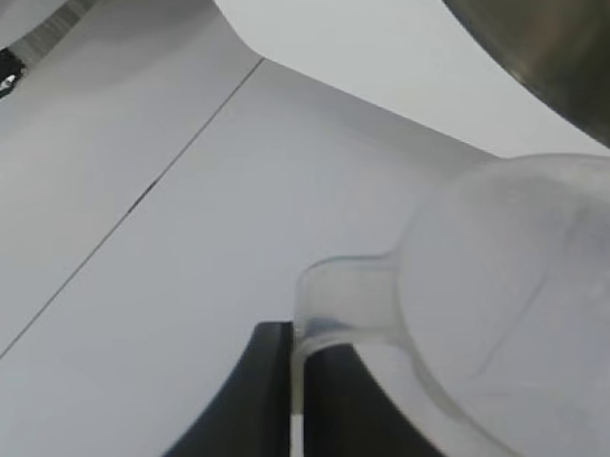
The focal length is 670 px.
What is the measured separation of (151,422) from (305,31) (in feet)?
1.103

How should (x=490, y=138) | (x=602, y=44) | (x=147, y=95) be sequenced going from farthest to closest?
(x=147, y=95), (x=490, y=138), (x=602, y=44)

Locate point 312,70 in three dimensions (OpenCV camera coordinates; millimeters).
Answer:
(6, -140, 596)

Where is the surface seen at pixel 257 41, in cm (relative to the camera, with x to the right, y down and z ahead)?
(-4.4, -17.4, 61.9)

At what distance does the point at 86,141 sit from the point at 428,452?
2.348 ft

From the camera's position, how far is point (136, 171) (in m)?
0.688

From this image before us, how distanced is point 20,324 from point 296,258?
28.1 centimetres

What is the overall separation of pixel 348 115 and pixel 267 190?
10.4 cm

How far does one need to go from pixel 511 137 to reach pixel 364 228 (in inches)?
5.80

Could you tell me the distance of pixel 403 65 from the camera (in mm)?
479

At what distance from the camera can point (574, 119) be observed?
8.75 inches

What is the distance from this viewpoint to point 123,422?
0.553m

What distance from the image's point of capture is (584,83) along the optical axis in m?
0.223

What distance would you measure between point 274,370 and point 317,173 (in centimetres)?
50.9

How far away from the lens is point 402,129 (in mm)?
594

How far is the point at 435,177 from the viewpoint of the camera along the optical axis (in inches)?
21.99

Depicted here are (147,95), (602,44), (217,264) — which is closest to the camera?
(602,44)

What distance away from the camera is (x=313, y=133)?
0.627m

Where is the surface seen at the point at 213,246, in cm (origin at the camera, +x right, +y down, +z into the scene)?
(-8.2, 1.6, 60.4)

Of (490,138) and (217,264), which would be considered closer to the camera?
(490,138)

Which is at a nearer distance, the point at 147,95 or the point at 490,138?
the point at 490,138

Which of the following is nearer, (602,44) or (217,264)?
(602,44)

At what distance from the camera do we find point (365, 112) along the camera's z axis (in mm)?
618
